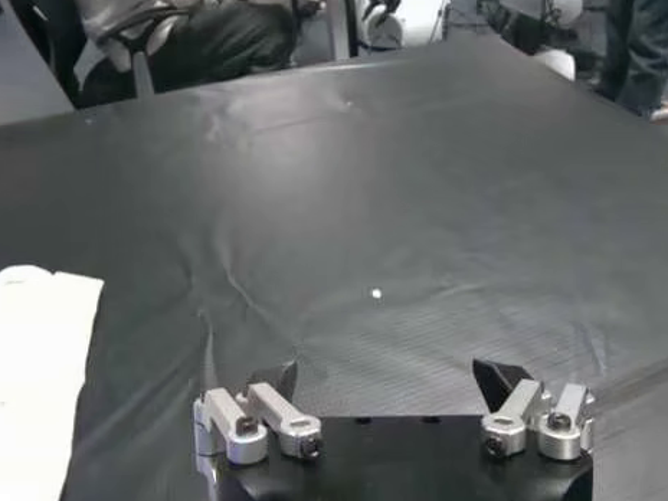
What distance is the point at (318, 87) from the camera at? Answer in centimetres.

54.7 centimeters

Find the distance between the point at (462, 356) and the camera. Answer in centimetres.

27.4 centimeters

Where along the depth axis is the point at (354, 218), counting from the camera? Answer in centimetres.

37.7 centimeters

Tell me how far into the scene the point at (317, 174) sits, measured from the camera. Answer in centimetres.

42.6 centimeters

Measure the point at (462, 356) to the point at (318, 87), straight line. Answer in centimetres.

38.0 centimeters

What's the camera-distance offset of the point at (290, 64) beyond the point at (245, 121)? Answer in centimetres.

111.1 centimeters

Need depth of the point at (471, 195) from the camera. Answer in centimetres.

38.2 centimeters

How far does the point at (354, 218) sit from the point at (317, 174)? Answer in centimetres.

7.1 centimeters

